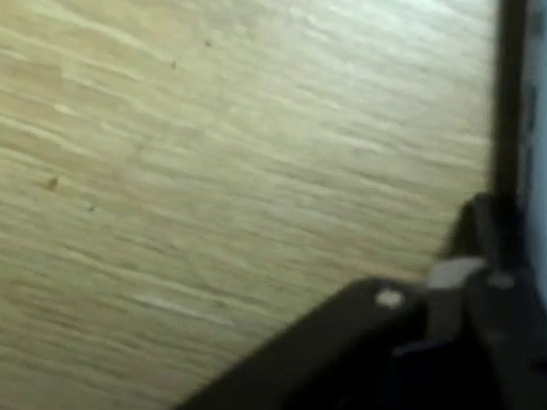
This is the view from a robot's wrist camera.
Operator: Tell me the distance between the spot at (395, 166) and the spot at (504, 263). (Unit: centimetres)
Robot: Best guess: 4.4cm.
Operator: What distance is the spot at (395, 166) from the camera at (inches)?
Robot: The depth is 6.7in.
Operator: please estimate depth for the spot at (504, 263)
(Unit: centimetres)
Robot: The depth is 13.3cm.
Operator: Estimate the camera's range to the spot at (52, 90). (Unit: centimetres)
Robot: About 17.3cm.
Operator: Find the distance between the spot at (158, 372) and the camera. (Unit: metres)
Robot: Maybe 0.179m.
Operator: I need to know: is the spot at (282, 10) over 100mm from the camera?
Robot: yes
